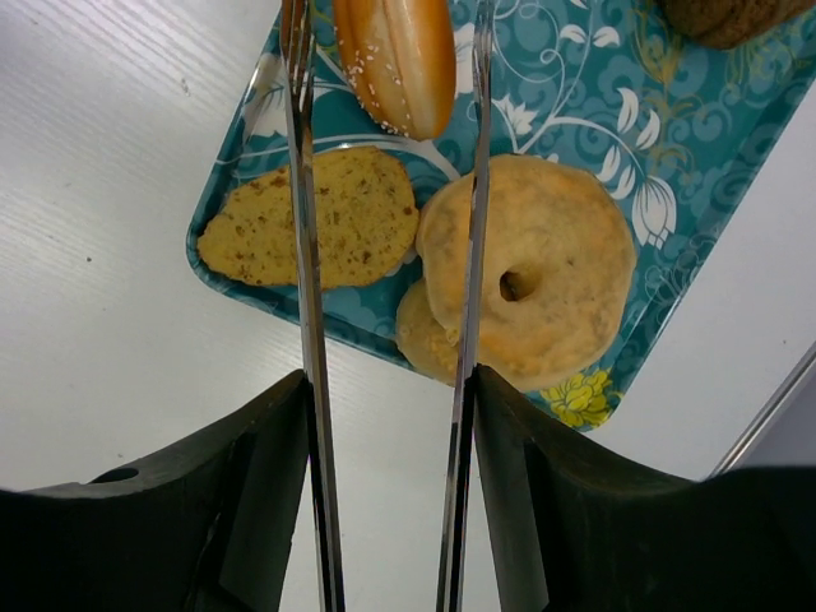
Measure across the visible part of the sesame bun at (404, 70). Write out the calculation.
Real span ≈ 4.5 cm
Edge pixels: (343, 70), (455, 70)
Span in pixels = 455 - 343 = 112 px
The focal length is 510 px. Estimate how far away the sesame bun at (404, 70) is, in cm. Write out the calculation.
Distance = focal length * real span / span in pixels = 510 * 4.5 / 112 = 20.5 cm
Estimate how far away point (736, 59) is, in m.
0.275
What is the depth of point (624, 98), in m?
0.266
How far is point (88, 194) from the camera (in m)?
0.221
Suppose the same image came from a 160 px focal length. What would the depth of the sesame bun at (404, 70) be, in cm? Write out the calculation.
Distance = focal length * real span / span in pixels = 160 * 4.5 / 112 = 6.4 cm
